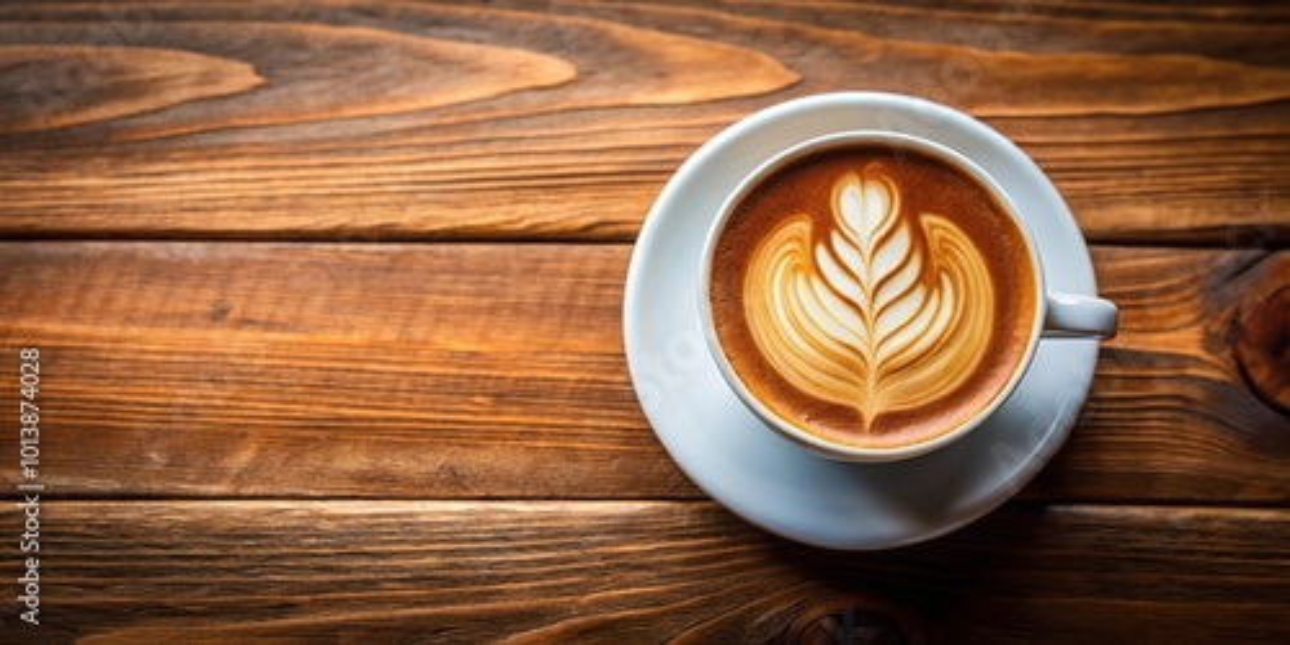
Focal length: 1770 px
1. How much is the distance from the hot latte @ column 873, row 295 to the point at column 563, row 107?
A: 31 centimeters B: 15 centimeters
B
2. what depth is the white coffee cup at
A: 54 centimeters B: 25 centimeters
A
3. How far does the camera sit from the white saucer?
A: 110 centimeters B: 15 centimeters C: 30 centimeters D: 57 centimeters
D
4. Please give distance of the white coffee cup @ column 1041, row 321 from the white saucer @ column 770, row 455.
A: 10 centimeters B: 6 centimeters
A
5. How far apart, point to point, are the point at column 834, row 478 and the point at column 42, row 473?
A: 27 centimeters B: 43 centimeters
A
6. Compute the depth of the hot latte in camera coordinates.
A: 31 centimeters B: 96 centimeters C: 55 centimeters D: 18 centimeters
C
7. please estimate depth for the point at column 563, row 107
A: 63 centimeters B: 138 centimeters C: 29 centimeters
A
